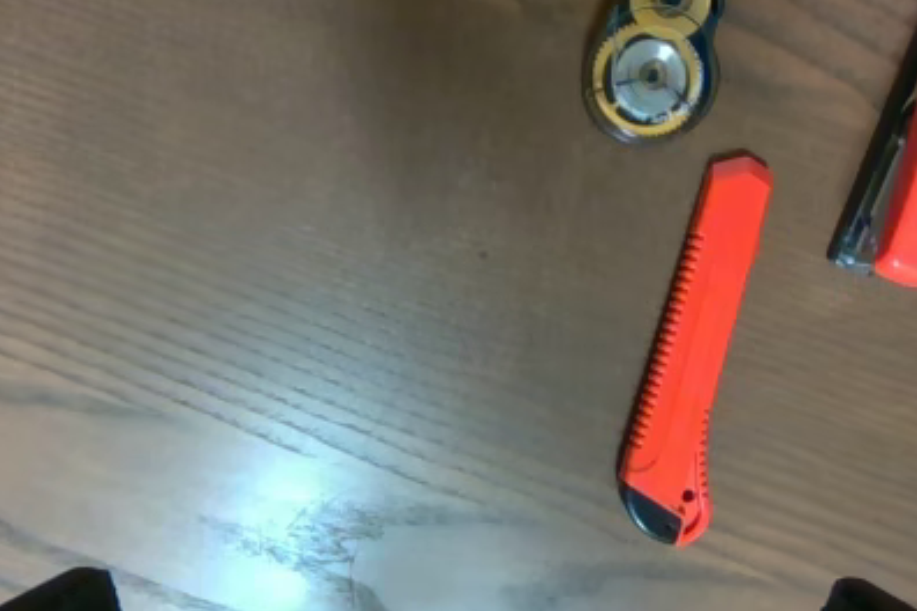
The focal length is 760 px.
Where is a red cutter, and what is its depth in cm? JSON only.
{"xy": [661, 473], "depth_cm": 28.3}
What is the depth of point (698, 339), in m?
0.280
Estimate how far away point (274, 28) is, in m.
0.266
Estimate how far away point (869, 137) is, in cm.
28.4
